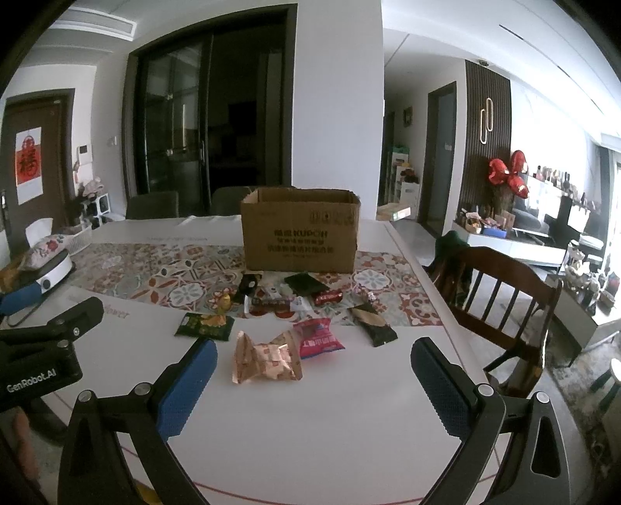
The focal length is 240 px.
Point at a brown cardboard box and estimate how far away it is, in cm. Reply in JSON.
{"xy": [294, 230], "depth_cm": 45.8}
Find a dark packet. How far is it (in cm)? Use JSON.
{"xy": [380, 333], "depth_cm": 32.8}
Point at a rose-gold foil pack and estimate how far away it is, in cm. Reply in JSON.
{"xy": [274, 360], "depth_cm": 26.1}
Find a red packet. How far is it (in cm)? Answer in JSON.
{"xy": [318, 339], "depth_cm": 30.4}
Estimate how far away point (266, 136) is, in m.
1.580
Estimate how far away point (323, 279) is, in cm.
48.1
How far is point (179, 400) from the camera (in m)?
0.065
